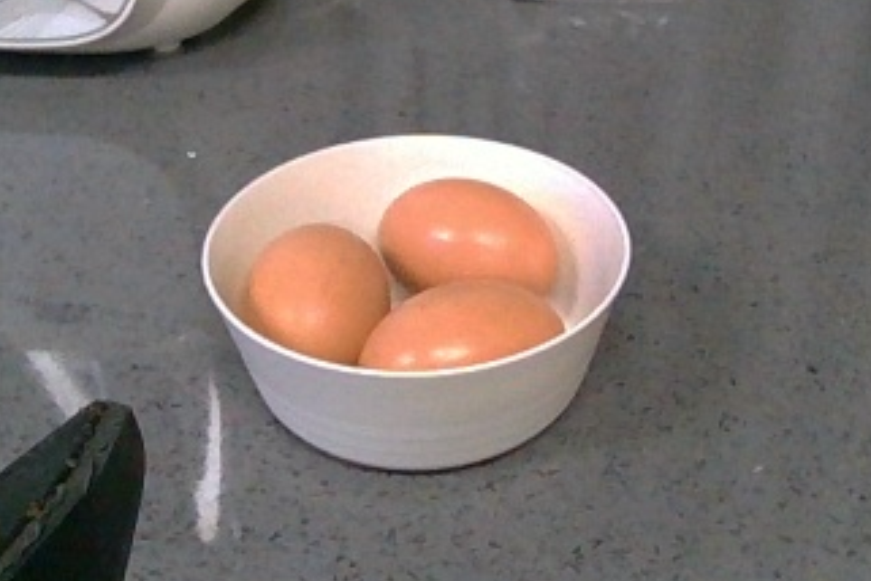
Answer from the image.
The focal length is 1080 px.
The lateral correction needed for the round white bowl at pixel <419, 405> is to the left.
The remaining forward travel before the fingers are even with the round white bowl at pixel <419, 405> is 12.4 centimetres.
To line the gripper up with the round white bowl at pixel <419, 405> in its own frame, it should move 2.1 centimetres left and 10.6 centimetres down.
